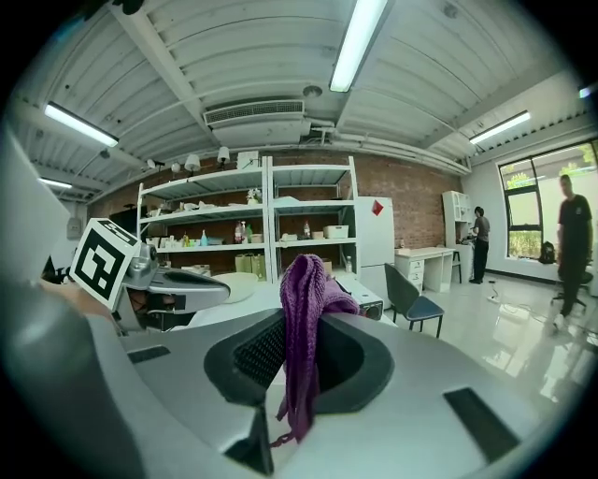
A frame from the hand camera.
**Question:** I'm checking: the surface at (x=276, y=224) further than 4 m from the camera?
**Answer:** no

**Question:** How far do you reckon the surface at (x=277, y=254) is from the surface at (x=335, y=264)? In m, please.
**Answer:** 0.91 m

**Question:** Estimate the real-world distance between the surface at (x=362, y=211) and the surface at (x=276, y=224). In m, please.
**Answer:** 1.17 m

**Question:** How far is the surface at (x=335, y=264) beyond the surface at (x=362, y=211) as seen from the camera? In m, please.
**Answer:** 0.55 m

